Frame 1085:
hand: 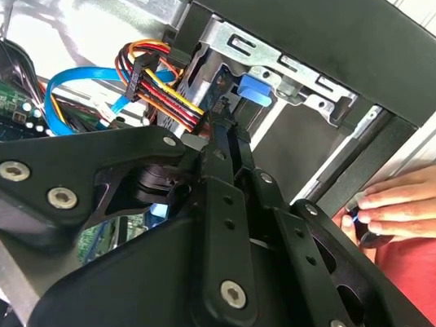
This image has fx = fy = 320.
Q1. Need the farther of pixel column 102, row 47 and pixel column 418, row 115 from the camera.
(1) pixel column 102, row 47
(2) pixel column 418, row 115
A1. (1) pixel column 102, row 47

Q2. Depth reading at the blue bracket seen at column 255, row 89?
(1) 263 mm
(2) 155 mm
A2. (2) 155 mm

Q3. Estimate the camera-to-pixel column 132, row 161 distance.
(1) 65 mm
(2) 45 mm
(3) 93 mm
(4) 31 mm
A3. (3) 93 mm

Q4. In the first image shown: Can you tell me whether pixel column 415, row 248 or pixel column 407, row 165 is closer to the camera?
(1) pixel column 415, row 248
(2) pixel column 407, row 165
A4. (2) pixel column 407, row 165

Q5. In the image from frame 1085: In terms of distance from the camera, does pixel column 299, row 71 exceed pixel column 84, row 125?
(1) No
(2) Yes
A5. (1) No

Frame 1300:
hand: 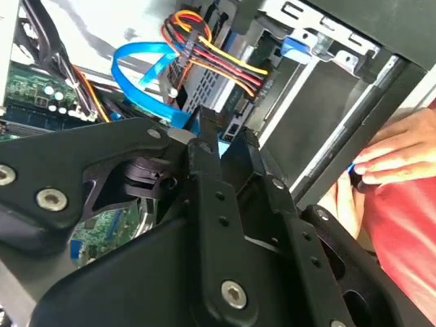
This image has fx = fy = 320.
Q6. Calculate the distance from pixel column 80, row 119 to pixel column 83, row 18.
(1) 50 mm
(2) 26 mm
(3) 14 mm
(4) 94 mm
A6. (4) 94 mm

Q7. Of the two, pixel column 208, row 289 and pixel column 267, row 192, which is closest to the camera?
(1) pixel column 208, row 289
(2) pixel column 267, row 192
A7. (1) pixel column 208, row 289

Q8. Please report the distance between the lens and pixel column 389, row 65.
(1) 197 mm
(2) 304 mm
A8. (1) 197 mm

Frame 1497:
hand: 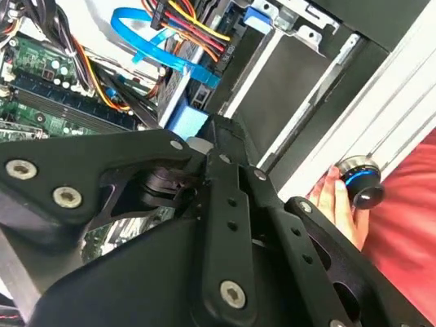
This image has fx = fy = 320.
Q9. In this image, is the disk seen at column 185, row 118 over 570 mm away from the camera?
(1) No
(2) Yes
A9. (1) No

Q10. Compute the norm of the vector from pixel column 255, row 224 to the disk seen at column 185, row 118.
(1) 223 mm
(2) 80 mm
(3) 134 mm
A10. (3) 134 mm

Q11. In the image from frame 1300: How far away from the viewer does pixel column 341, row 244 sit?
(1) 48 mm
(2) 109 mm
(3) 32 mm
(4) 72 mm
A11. (2) 109 mm

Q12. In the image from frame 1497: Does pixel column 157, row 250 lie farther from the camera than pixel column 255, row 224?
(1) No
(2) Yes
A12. (1) No

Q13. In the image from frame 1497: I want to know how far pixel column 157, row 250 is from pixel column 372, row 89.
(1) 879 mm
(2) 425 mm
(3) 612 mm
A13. (2) 425 mm

